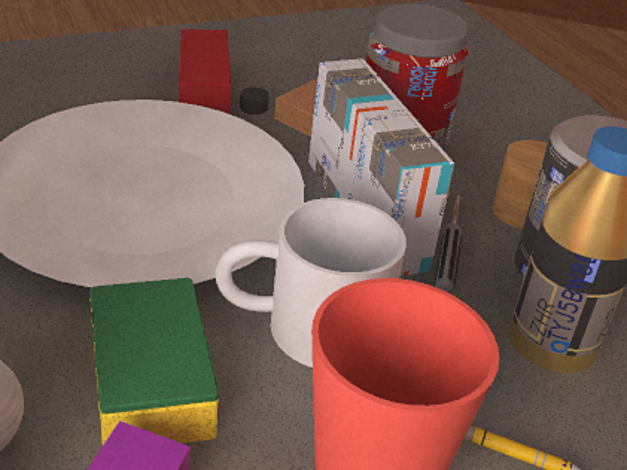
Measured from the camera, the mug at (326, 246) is 57 cm away.
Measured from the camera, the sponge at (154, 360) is 47 cm away.
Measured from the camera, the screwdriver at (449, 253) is 62 cm away.
